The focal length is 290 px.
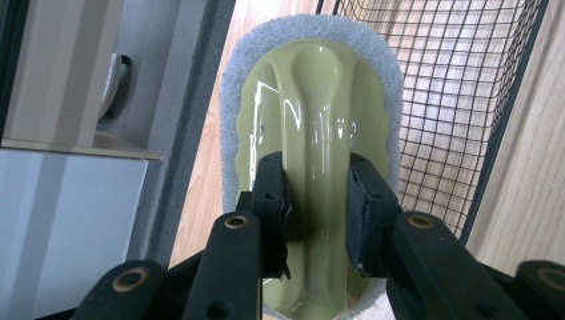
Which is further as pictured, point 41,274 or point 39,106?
point 41,274

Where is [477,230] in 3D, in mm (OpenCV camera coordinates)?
(171, 61, 252)

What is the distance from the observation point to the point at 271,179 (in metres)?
0.085

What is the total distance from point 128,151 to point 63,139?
27.3cm

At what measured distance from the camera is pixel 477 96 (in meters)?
0.256

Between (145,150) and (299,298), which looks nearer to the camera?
(299,298)

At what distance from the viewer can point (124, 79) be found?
1.750 m

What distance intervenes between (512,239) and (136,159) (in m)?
1.427

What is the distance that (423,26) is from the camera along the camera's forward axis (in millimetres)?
287

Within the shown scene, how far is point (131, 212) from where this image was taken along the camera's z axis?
1.385 m

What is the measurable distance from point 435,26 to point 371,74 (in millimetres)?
232

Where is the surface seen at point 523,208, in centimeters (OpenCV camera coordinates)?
(19.8, 4.0, 23.7)

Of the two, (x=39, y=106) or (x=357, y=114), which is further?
(x=39, y=106)

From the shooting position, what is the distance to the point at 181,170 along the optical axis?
55.21 inches

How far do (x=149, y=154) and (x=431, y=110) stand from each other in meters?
1.416

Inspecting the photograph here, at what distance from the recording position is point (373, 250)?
8.0cm

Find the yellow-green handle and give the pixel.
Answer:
(320, 154)

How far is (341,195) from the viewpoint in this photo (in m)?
0.091
